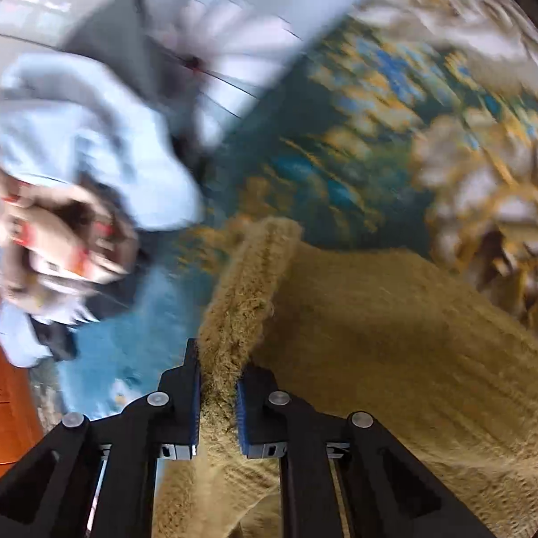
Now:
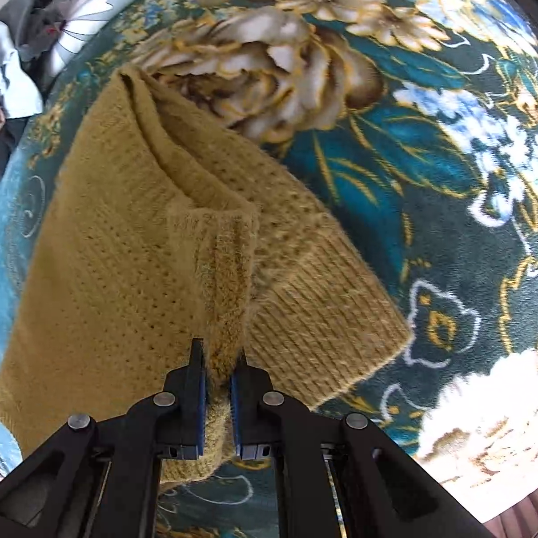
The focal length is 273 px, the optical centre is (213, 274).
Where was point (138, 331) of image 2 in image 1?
out of view
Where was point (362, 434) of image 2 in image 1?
on the gripper
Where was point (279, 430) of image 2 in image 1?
on the gripper
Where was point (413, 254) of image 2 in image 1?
out of view
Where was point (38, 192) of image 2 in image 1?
hidden
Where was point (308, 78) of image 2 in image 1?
out of view
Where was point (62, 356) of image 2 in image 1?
out of view
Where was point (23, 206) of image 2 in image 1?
hidden
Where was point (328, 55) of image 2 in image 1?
out of view
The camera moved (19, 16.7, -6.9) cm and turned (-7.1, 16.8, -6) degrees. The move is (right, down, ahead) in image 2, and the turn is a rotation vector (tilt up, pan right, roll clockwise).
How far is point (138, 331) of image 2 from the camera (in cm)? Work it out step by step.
In image 1: out of view, so can't triangulate
Depth by eye ≈ 16.2 cm
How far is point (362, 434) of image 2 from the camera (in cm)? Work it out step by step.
In image 1: it moves with the camera, so can't triangulate
Depth by eye ≈ 5.7 cm
